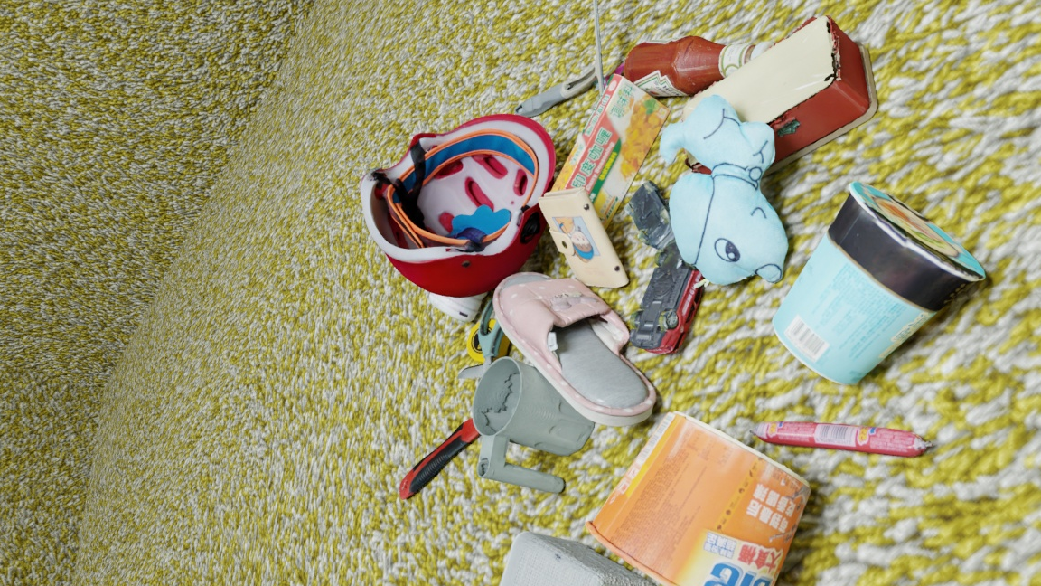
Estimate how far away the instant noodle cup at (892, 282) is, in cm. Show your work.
Opposite edges: (925, 219), (817, 373)
True size ~ 13.8 cm
Apparent size = sqrt((925 - 817)**2 + (373 - 219)**2) = 188 px
Focal length ~ 830 px
Distance = focal length * true size / apparent size = 830 * 13.8 / 188 = 60.9 cm
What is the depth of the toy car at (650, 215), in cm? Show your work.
Opposite edges: (637, 189), (667, 246)
True size ~ 6.7 cm
Apparent size = sqrt((667 - 637)**2 + (246 - 189)**2) = 64 px
Distance = focal length * true size / apparent size = 830 * 6.7 / 64 = 86.9 cm
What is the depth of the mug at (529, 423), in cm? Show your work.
Opposite edges: (532, 366), (533, 489)
True size ~ 12.7 cm
Apparent size = sqrt((533 - 532)**2 + (489 - 366)**2) = 123 px
Distance = focal length * true size / apparent size = 830 * 12.7 / 123 = 85.7 cm
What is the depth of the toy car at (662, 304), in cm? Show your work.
Opposite edges: (675, 244), (634, 346)
True size ~ 10.6 cm
Apparent size = sqrt((675 - 634)**2 + (346 - 244)**2) = 110 px
Distance = focal length * true size / apparent size = 830 * 10.6 / 110 = 80.0 cm
